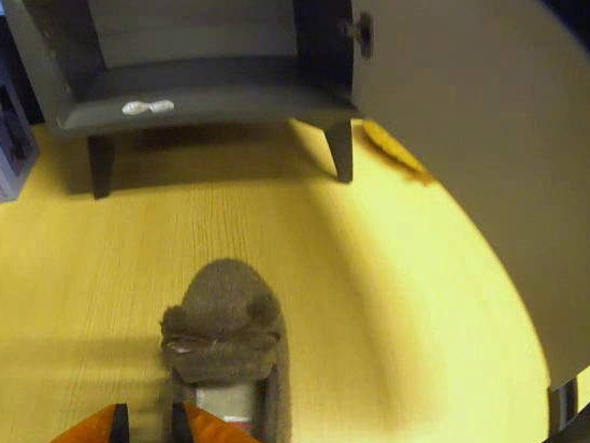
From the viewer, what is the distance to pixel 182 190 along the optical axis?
17.38 inches

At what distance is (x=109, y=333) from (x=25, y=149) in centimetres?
39.8

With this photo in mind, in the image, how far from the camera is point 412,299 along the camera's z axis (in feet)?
1.169

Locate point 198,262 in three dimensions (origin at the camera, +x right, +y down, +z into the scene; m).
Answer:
(-0.098, 0.048, 0.347)

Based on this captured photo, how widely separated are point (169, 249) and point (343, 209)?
0.747 feet

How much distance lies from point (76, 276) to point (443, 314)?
39.3 centimetres

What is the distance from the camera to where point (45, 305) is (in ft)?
0.877

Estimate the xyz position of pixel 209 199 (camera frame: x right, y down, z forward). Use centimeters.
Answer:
(-10.7, -3.2, 43.5)

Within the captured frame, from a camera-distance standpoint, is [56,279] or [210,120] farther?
[210,120]

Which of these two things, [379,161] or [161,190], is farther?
[379,161]

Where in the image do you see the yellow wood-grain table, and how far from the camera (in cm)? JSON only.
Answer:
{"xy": [9, 324], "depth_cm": 23.9}

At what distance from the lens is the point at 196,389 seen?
22.5 cm

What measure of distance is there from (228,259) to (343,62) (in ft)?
0.993

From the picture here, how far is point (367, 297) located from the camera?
1.143 ft

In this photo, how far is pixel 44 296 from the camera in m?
0.276

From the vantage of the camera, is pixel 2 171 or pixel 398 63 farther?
pixel 2 171

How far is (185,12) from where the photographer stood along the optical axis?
0.508 metres

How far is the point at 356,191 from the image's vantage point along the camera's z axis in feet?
1.620
